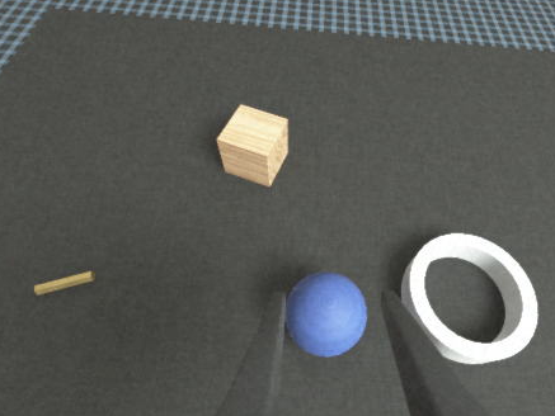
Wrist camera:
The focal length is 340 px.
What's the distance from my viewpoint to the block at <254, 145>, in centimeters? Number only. 28.8
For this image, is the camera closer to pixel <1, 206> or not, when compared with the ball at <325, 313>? No
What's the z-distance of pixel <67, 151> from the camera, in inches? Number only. 13.8
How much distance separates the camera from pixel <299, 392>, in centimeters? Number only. 23.1
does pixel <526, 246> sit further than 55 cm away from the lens No
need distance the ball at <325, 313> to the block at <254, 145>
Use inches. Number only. 6.0
